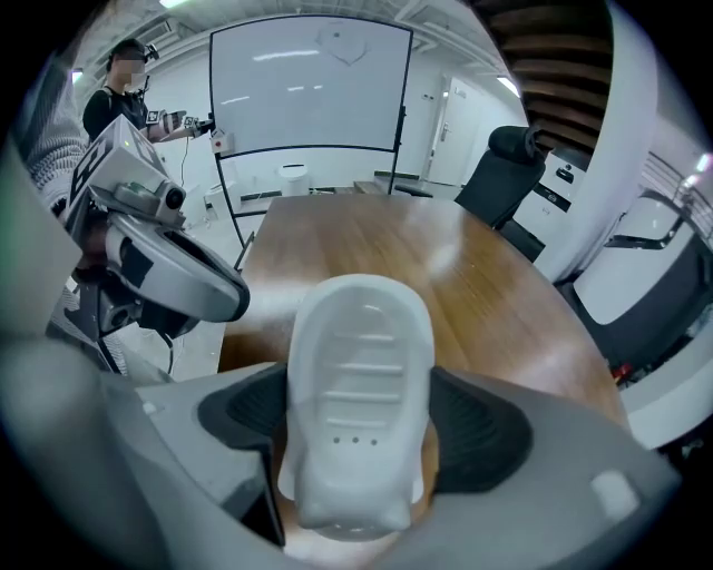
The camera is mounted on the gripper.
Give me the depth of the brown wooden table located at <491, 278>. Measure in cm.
Estimated at 24.2 centimeters.
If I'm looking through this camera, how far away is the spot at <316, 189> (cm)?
About 256.5 centimeters from the camera.
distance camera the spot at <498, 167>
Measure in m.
Close to 0.559 meters.
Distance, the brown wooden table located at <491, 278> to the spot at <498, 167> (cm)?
Around 76.2 centimeters.
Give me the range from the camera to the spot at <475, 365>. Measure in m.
Approximately 0.142 meters.
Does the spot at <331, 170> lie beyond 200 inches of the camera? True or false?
False.
